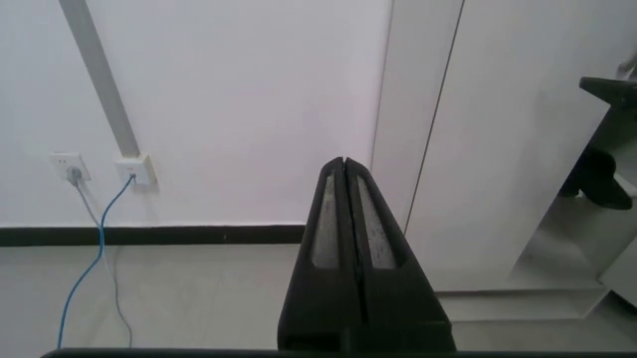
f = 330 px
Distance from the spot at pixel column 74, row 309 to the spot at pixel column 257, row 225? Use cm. 40.2 centimetres
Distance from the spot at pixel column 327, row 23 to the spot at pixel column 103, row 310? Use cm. 70.1 centimetres
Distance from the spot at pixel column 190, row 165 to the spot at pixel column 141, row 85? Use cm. 17.0 centimetres
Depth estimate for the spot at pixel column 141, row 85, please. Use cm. 55.8 centimetres
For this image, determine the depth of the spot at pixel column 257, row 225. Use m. 0.742 metres
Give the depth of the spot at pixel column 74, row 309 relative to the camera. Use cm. 65.5 centimetres
